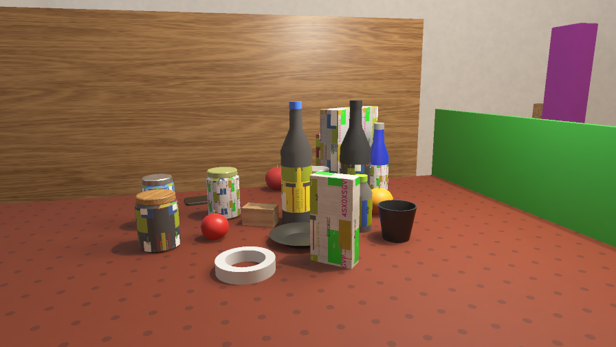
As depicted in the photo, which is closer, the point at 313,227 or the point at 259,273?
the point at 259,273

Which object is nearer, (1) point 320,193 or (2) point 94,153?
(1) point 320,193

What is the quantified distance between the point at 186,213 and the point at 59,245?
1.011ft

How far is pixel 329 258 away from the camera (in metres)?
0.771

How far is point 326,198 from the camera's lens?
2.458 ft

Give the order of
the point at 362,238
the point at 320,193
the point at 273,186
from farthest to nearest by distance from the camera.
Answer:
1. the point at 273,186
2. the point at 362,238
3. the point at 320,193

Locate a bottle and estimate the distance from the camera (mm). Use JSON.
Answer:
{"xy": [295, 169], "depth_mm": 939}

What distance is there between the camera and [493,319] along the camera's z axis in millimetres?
589

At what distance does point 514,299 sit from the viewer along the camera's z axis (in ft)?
2.115

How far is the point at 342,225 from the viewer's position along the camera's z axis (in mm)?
744

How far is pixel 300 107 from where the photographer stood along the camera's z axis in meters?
0.936

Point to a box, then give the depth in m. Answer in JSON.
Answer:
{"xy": [335, 219], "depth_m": 0.749}

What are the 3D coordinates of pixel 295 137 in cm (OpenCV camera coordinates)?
(-2.8, -8.4, 93.7)

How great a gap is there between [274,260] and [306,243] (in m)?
0.140

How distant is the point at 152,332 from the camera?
56.6 cm

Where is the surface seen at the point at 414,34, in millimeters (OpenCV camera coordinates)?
(414, -540, 1565)

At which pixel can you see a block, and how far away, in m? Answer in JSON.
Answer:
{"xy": [260, 215], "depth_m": 0.977}

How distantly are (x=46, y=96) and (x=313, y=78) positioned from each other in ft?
2.970

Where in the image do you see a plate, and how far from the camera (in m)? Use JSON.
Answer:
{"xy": [292, 235], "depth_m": 0.918}

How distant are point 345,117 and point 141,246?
590 millimetres

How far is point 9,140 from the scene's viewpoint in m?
1.315
